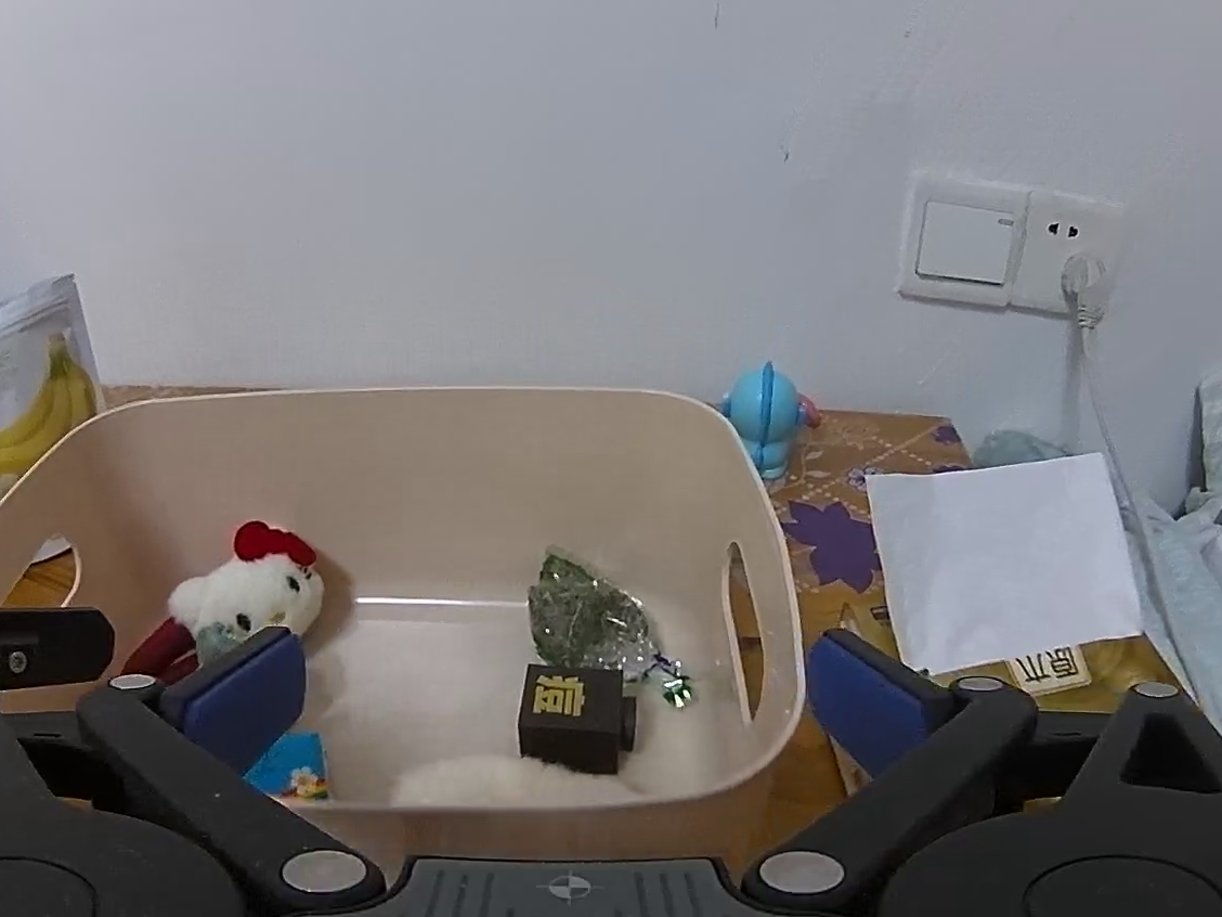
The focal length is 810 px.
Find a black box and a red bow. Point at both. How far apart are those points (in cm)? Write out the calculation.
Black box: pixel (577, 721), depth ~ 29.1 cm
Red bow: pixel (252, 540), depth ~ 34.5 cm
Gap across the image ~ 15.7 cm
Depth gap = 34.5 - 29.1 = 5.4 cm
Total distance = sqrt(gap across the image**2 + depth gap**2) = sqrt(15.7**2 + 5.4**2) = 16.6 cm
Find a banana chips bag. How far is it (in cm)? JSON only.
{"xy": [7, 384], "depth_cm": 38.0}
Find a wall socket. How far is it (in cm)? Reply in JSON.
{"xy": [1065, 227], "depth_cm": 46.8}
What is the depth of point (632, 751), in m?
0.305
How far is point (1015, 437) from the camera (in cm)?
55.0
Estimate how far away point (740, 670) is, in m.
0.280
